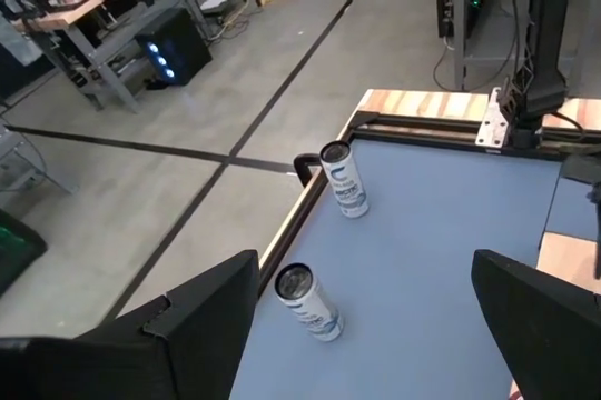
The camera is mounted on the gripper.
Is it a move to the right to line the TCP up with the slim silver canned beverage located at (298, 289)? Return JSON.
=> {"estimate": false}
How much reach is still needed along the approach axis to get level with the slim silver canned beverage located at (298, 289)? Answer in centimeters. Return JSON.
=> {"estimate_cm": 30.6}
